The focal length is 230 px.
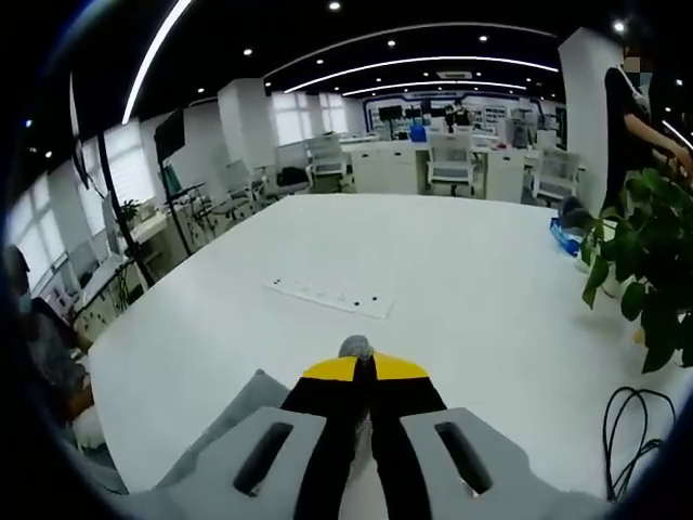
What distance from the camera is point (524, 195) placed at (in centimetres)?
204.5

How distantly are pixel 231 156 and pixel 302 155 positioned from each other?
2.165 meters

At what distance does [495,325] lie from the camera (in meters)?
0.309

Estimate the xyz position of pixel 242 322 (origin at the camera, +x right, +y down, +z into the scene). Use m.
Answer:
(-0.229, 0.136, 0.401)

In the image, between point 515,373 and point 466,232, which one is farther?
point 466,232

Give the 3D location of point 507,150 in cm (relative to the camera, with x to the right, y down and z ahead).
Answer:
(160.8, -111.3, 187.5)

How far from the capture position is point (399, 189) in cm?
264.5

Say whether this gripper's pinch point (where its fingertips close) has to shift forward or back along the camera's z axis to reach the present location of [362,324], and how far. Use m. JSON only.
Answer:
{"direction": "forward", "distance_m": 0.240}

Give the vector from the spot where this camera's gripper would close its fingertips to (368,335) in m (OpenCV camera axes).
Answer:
(0.007, 0.073, 0.218)

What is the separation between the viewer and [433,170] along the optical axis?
2.313m

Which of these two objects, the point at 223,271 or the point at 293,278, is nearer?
the point at 293,278

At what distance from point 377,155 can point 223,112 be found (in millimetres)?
3451

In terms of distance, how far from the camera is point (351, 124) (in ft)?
19.797

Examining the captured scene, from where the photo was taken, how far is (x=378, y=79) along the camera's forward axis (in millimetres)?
5091

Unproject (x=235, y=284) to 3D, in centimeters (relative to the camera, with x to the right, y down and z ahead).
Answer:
(-30.8, 7.7, 51.9)

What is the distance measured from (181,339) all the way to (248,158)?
13.960 feet

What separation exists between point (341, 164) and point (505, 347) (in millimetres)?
2850

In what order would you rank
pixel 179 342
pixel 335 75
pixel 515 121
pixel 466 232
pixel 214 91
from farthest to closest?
pixel 335 75, pixel 214 91, pixel 515 121, pixel 466 232, pixel 179 342

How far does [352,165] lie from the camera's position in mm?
2745

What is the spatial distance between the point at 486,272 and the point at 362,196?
0.651m

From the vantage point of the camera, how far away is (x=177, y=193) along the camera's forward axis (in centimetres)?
138.9

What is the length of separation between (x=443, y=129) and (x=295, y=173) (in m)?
1.999

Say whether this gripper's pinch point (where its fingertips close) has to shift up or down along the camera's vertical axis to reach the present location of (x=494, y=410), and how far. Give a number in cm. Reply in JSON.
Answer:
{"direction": "down", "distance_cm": 13.9}

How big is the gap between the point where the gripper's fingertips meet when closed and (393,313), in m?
0.259

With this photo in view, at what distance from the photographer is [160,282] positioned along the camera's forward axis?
578 mm

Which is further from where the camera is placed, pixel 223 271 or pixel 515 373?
pixel 223 271

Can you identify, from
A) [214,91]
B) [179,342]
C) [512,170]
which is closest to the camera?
[179,342]
